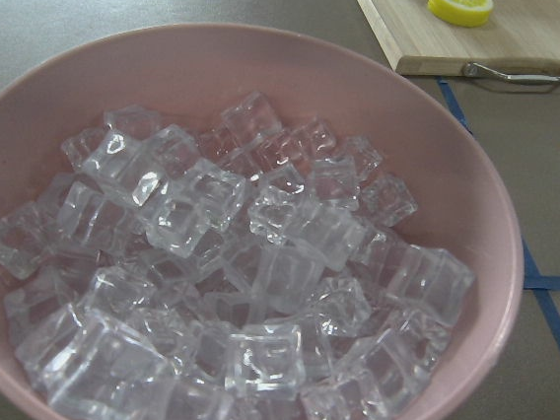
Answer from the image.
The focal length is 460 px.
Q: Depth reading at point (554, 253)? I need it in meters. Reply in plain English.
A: About 0.295 meters.
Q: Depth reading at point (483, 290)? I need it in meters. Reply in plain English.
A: About 0.173 meters.
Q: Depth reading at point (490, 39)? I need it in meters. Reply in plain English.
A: About 0.429 meters.
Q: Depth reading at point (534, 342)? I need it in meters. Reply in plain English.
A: About 0.251 meters.
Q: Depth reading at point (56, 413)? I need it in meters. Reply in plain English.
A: About 0.110 meters.
